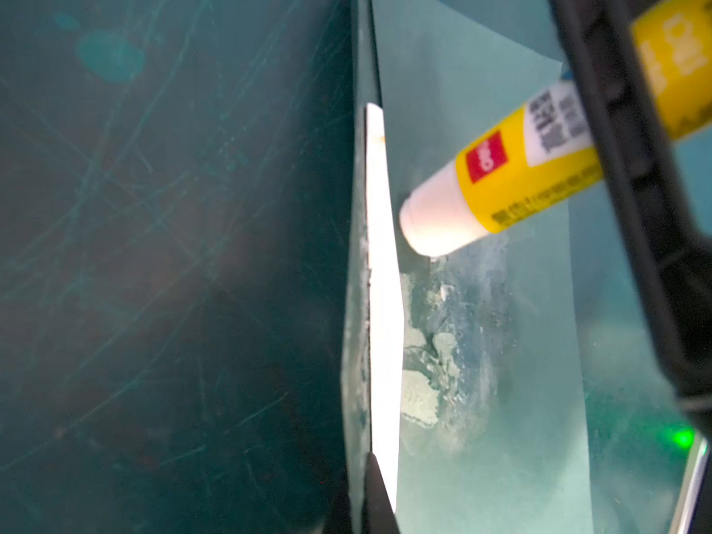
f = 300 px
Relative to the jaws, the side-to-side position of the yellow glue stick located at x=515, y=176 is 3.7 centimeters right.
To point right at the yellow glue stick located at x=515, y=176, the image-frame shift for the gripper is up.
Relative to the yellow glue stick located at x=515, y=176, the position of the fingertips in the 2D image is lower.
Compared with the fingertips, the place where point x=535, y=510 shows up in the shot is lower.
